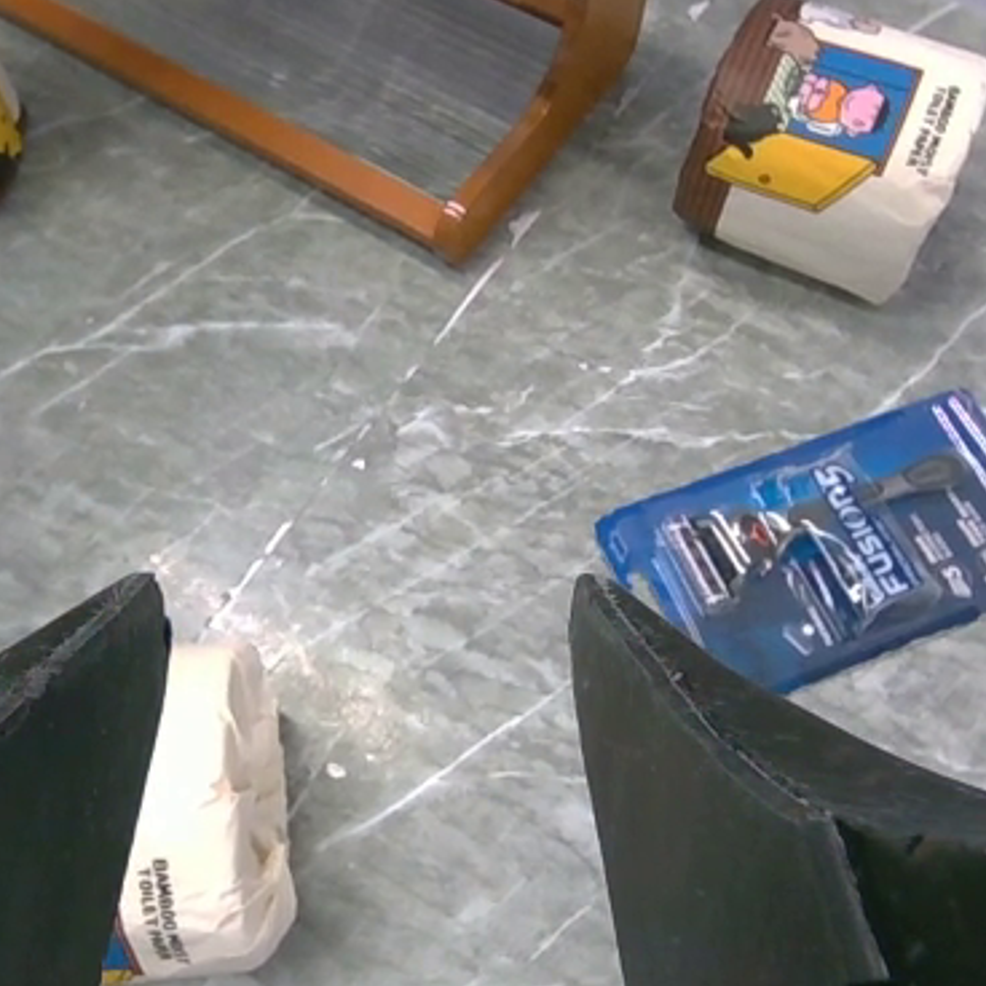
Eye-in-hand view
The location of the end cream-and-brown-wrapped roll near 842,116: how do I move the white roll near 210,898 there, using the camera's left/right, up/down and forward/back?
9.9 inches right, 11.4 inches up, 4.9 inches forward
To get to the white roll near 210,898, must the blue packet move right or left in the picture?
Left
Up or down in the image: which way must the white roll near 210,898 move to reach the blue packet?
Up
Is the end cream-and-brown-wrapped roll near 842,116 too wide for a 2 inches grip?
Yes
